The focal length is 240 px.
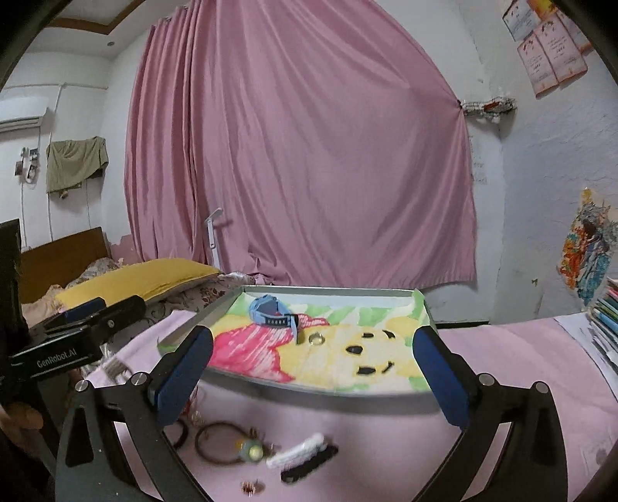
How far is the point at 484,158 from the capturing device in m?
0.93

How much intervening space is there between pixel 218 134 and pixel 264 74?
0.47m

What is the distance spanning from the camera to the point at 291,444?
166 millimetres

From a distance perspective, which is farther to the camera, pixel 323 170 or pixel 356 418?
pixel 323 170

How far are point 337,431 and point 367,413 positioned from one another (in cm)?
3.6

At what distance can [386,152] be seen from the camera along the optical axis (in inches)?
41.46

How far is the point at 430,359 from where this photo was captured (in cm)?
8.6

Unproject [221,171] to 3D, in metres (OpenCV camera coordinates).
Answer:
(-0.553, -0.554, 1.321)

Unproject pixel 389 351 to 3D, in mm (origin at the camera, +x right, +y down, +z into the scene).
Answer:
(103, 118, 283)

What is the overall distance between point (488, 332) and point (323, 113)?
1210 millimetres

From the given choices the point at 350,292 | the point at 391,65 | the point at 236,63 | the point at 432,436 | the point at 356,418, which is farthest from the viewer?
the point at 236,63

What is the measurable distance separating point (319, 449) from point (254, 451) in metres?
0.06

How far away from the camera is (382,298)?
40.4 centimetres

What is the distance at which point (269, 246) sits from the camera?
138.5cm

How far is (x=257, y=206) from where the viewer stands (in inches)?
51.88

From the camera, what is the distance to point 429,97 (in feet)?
2.89

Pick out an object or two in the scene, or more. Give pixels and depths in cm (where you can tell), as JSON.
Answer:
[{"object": "watch", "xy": [270, 311], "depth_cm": 38.2}, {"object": "small copper ring", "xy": [251, 487]}]
